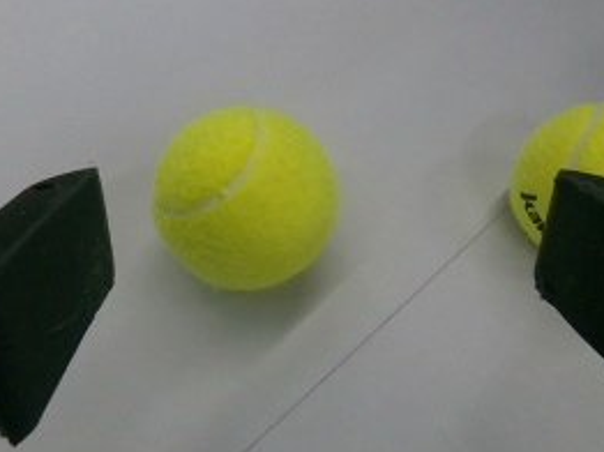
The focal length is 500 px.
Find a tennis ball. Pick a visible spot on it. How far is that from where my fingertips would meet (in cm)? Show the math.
Where the fingertips would meet: pixel (314, 215), depth ~ 10.8 cm
Tennis ball: pixel (243, 206), depth ~ 15.4 cm
Ahead = object depth - fingertip depth = 15.4 - 10.8 = 4.6 cm
Right of the fingertips ~ -2.0 cm
Down from the fingertips ~ -0.5 cm
Straight-line distance = sqrt(ahead**2 + right**2 + down**2) = sqrt(4.6**2 + (-2.0)**2 + (-0.5)**2) = 5.0 cm
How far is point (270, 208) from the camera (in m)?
0.155
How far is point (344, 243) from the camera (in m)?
0.217
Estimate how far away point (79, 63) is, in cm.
25.2
